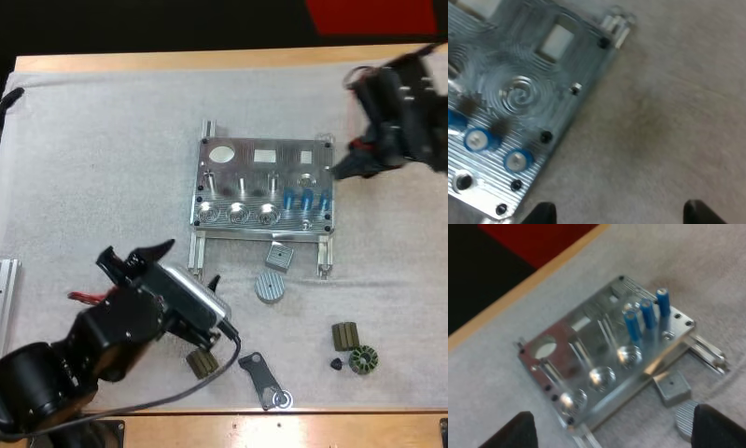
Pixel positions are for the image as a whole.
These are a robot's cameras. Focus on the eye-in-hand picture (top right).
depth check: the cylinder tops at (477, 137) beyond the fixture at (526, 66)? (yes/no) No
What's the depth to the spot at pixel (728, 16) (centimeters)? I'd say 39.3 centimeters.
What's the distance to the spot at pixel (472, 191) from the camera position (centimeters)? Approximately 28.5 centimeters.
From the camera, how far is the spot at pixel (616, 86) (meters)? Its depth is about 0.368 meters.
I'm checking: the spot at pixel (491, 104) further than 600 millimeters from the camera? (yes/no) No
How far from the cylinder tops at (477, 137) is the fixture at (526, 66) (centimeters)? My estimate is 8.1 centimeters.
